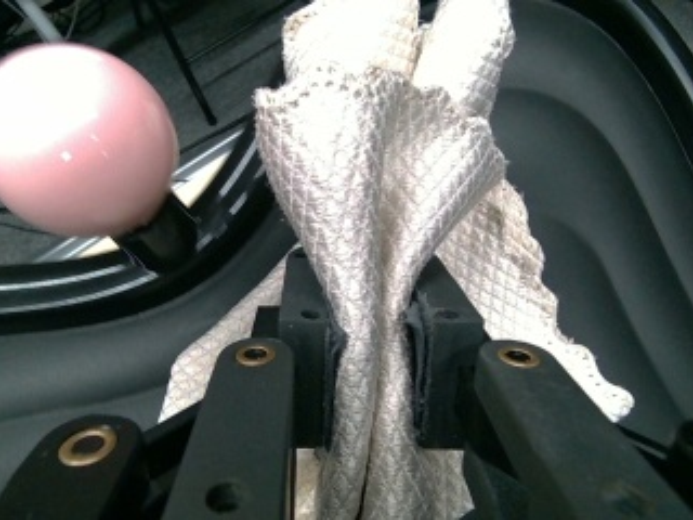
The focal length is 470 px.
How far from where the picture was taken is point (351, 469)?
0.08 metres

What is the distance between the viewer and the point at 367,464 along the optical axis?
0.09m

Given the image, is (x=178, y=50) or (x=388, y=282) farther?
(x=178, y=50)

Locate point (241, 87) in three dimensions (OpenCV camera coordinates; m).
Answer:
(-0.300, -0.490, 1.319)

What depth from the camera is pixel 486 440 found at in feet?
0.24

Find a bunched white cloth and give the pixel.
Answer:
(380, 196)

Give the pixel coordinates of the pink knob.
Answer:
(70, 139)

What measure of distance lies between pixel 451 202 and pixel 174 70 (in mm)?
1517

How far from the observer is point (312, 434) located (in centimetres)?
8.2

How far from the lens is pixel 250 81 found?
1.32 m

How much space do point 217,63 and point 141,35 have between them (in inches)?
13.39

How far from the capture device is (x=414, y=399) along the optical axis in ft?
0.28

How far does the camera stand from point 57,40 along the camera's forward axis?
1.29 meters

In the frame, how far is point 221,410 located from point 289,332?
0.069 ft

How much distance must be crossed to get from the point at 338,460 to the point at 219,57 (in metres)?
1.50

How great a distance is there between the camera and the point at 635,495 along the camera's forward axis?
50 mm

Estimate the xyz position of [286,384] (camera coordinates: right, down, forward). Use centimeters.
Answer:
(-0.8, 1.7, 6.5)

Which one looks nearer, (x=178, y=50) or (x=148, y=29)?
(x=178, y=50)
